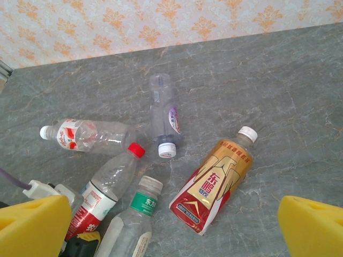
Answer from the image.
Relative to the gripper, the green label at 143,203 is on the left.
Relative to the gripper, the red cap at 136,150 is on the left.
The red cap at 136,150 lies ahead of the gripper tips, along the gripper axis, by 26 centimetres.
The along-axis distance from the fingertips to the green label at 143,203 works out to 18 centimetres.
